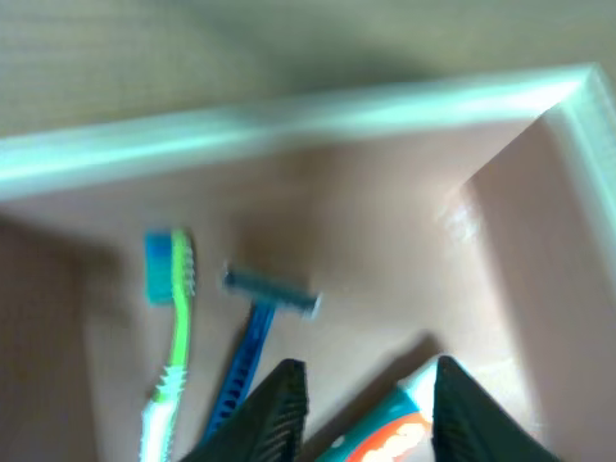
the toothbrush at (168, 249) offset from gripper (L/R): Left by 8cm.
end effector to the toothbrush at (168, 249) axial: 9cm.
